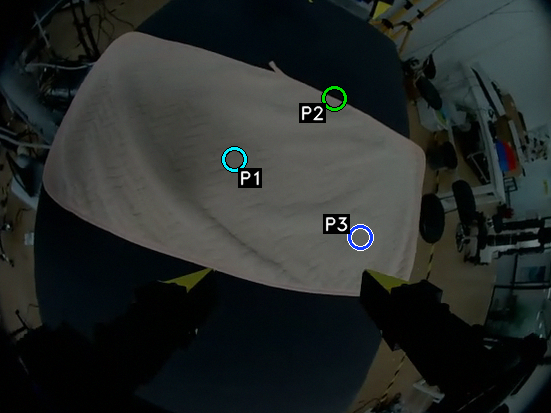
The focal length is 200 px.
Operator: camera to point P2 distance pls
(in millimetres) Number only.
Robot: 328
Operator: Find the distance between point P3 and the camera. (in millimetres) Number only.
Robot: 308
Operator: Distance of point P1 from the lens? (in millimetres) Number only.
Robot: 272
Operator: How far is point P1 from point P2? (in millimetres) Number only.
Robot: 220
